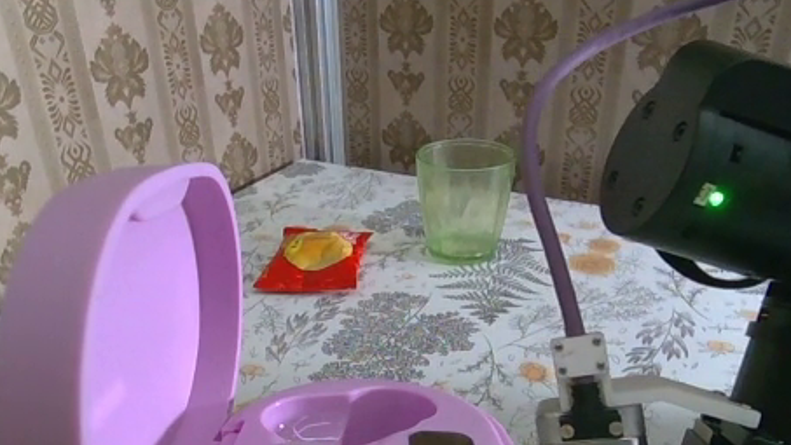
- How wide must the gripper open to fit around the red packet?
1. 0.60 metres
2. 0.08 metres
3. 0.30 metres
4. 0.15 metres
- 2
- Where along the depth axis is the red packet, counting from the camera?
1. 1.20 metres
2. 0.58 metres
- 2
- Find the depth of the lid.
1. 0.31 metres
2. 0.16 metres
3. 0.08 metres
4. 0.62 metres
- 3
